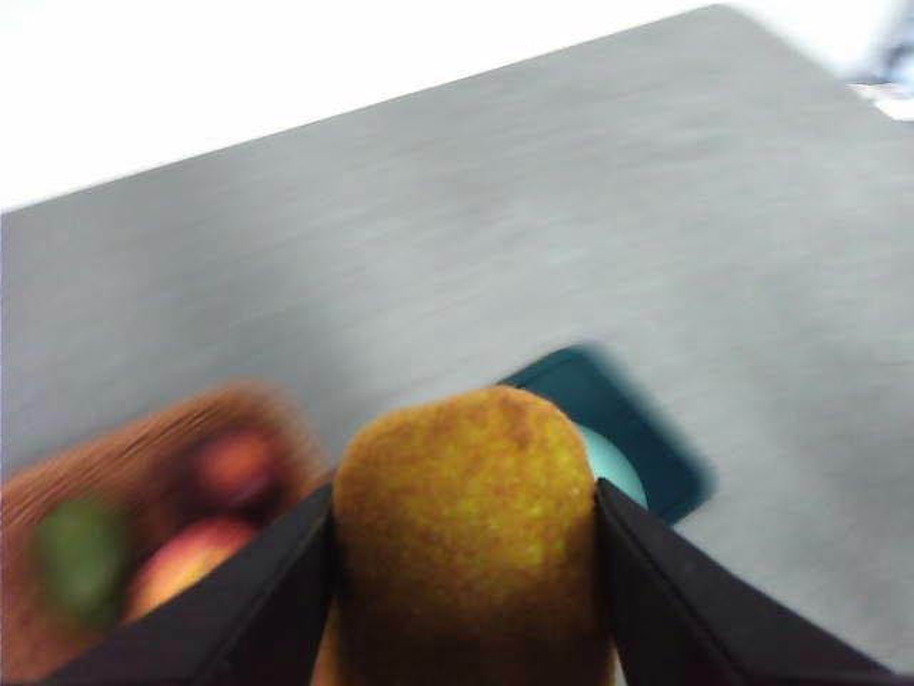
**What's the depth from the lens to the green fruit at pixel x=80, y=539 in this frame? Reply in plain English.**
36.6 cm or so.

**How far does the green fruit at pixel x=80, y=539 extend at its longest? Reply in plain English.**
About 6.9 cm, I think.

